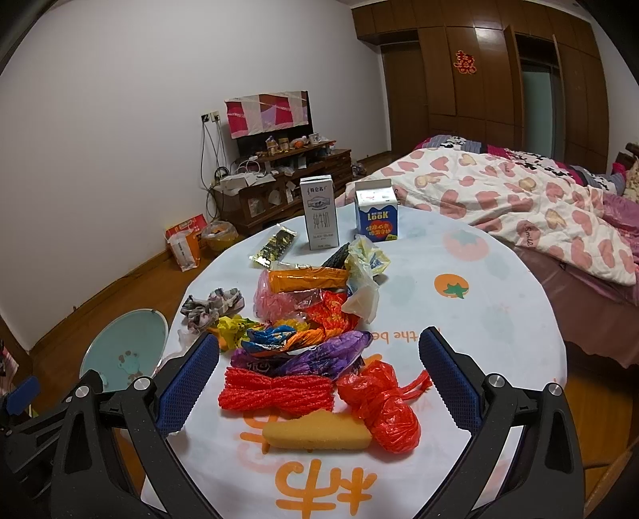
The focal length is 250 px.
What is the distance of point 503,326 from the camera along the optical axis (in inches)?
9.46

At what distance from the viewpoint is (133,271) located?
5.469 feet

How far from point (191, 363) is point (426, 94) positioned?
4195 mm

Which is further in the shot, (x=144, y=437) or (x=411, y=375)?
(x=411, y=375)

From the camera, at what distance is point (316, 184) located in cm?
40.1

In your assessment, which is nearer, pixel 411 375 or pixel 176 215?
pixel 411 375

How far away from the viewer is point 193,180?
1.870 metres

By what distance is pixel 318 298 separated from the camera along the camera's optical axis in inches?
11.76

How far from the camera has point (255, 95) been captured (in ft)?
5.926

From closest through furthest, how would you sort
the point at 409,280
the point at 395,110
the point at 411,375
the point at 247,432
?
the point at 247,432 < the point at 411,375 < the point at 409,280 < the point at 395,110

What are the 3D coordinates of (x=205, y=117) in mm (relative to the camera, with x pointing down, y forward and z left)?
(-1255, 1729, 958)

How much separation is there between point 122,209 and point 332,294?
1.986m

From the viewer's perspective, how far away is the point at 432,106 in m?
2.706

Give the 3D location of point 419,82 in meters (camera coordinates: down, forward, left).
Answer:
(-2.790, 2.828, -1.615)

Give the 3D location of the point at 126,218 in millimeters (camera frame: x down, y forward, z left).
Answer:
(-349, 1516, 1511)

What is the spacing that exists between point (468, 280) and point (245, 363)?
33.0cm

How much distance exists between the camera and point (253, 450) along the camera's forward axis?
0.172 m

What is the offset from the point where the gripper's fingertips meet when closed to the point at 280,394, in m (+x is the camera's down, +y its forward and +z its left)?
(0.087, 0.077, 0.034)

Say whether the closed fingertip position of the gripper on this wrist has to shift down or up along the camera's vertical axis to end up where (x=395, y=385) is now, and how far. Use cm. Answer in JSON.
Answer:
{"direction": "down", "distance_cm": 7.0}

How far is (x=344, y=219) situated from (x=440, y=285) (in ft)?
0.937

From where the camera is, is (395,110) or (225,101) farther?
(395,110)

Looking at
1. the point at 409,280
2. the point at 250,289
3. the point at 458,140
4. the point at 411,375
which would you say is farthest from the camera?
the point at 458,140

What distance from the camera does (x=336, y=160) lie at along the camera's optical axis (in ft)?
8.072

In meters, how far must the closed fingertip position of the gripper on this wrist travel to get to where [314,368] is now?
0.120

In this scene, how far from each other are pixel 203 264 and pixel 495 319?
1784 millimetres

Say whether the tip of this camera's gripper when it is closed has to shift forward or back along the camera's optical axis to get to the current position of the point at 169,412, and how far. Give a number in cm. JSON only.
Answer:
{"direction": "back", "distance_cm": 7.1}

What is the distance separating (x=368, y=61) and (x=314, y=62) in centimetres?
135.9
